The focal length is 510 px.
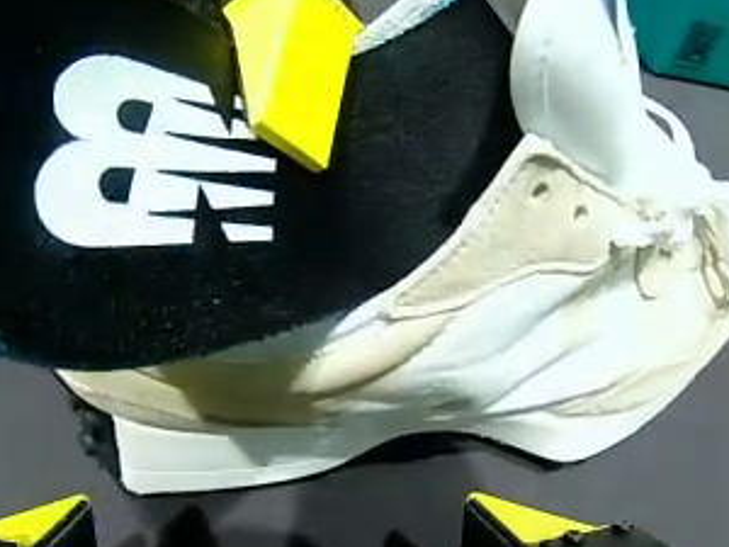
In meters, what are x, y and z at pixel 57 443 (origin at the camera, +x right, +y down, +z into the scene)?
(-0.116, 0.064, 0.163)

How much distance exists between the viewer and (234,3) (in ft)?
0.308

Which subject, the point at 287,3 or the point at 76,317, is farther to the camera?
the point at 287,3

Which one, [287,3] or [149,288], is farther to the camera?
[287,3]

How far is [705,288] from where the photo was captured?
155mm

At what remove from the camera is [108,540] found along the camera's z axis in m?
0.147

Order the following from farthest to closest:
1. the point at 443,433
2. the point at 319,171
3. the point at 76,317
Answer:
the point at 443,433 → the point at 319,171 → the point at 76,317

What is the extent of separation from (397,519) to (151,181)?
0.480ft

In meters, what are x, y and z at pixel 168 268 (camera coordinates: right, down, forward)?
(-0.025, -0.001, 0.062)

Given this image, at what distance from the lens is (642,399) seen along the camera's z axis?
156 millimetres

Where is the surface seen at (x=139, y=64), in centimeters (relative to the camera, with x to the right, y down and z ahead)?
(-3.1, -3.1, 6.4)

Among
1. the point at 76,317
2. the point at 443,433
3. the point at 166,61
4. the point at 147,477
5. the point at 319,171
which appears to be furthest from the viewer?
the point at 443,433

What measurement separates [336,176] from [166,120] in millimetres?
43

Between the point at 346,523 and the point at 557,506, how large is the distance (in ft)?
0.266

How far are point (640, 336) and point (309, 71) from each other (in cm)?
12.3

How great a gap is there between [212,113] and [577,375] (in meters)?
0.118

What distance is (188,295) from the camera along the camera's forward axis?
0.209 ft

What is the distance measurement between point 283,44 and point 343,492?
143 mm

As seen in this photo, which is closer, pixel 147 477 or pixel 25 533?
pixel 25 533

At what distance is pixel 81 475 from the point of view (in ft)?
0.520

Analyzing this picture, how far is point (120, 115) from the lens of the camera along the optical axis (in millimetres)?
60

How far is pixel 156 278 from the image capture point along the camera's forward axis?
6.0 centimetres

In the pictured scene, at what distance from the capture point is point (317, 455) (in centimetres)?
15.1
